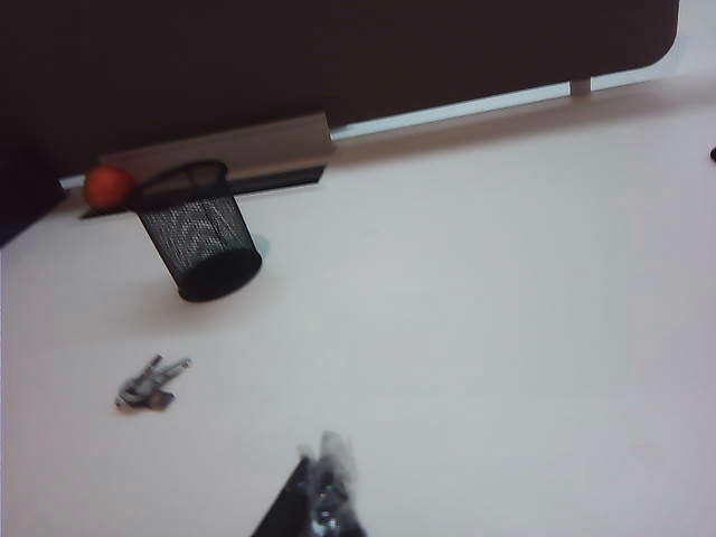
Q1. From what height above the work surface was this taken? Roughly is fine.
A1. 242 mm.

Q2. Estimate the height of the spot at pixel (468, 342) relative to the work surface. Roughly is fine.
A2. 0 mm.

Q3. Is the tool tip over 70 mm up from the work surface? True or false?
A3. True.

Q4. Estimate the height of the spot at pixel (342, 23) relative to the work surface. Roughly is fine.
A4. 149 mm.

